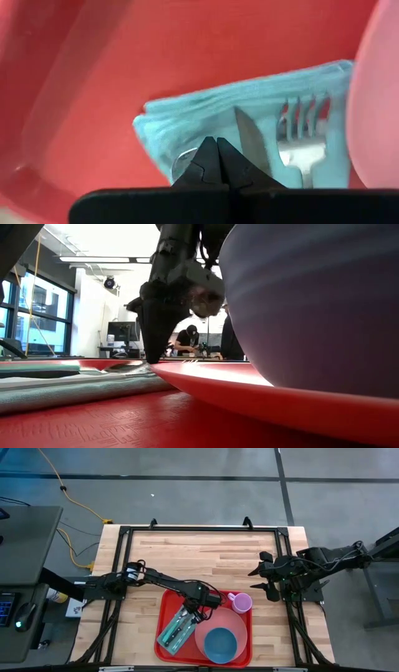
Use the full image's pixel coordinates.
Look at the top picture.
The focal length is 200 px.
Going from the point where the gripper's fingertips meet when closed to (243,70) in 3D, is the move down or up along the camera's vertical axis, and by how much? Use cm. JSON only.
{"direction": "up", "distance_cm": 4.3}

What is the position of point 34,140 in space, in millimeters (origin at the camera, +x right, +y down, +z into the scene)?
(-107, 17, 128)

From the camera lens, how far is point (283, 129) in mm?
118

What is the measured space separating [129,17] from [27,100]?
74 mm

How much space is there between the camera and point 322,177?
13.4cm

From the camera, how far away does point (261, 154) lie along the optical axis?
123 mm

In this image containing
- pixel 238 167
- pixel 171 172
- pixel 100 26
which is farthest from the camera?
pixel 171 172

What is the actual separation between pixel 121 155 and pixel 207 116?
0.240 feet

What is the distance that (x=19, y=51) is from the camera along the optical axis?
0.090 metres

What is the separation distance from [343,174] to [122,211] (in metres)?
0.148

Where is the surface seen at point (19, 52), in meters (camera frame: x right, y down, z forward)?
(-0.082, -0.028, 0.090)

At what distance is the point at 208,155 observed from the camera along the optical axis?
0.082 metres

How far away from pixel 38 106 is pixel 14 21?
5.0 cm

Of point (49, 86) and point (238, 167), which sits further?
point (49, 86)

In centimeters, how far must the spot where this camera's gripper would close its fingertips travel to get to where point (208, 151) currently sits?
2.4

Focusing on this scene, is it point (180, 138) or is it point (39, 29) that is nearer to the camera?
point (39, 29)

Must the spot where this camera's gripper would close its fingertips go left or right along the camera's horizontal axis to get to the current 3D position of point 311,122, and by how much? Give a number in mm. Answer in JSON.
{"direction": "right", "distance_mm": 55}

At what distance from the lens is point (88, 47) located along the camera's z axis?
0.343ft

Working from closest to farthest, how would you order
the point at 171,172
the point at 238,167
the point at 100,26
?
1. the point at 238,167
2. the point at 100,26
3. the point at 171,172

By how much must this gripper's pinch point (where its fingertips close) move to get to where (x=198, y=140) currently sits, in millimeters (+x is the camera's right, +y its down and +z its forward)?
(-11, -4, 8)

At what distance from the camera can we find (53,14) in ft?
0.290

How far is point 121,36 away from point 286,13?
0.272ft

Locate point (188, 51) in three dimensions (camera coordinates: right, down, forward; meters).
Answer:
(-0.007, -0.033, 0.107)

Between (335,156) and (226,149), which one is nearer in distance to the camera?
(226,149)

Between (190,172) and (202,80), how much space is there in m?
0.061

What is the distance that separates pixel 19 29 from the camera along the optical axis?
0.086 m

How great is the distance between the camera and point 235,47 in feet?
0.347
